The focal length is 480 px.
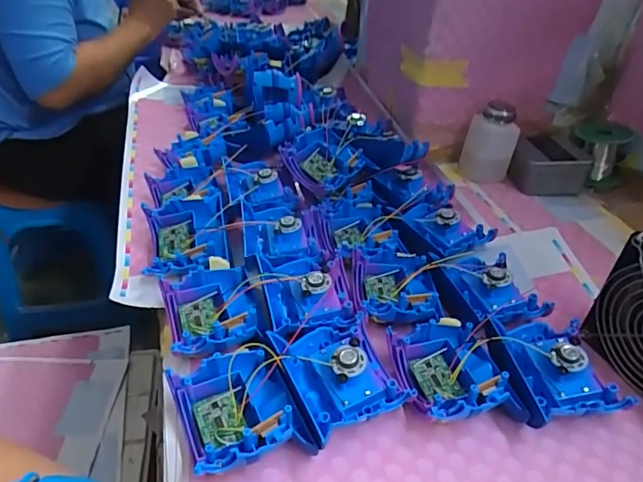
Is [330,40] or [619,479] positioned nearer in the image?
[619,479]

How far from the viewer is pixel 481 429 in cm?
35.8

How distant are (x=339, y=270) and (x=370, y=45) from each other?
1.578ft

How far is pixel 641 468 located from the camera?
1.113 ft

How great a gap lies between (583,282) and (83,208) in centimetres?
98.1

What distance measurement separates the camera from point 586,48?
647 millimetres

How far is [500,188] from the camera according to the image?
0.648m

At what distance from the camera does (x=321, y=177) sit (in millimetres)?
541

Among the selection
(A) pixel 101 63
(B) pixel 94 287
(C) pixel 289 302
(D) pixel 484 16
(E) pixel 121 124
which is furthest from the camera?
(B) pixel 94 287

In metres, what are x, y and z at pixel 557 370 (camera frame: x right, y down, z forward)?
(0.181, 0.099, 0.364)

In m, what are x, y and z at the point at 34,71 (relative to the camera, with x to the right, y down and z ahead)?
(-0.499, -0.296, 0.827)

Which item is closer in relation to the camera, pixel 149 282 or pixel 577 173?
pixel 149 282

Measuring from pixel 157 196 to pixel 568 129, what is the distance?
0.590 m

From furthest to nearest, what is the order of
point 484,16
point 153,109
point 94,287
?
1. point 94,287
2. point 153,109
3. point 484,16

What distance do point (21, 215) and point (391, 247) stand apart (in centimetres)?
94.4

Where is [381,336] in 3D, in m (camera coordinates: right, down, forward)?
(0.053, 0.086, 0.425)

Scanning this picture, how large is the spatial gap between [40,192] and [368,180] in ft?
2.910

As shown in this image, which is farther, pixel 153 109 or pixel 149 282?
pixel 153 109

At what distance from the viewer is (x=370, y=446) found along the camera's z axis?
13.41 inches

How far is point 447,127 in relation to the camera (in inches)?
26.82

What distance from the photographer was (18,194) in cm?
103.9

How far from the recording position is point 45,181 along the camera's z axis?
42.45 inches

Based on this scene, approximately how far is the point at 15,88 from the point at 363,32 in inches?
24.13
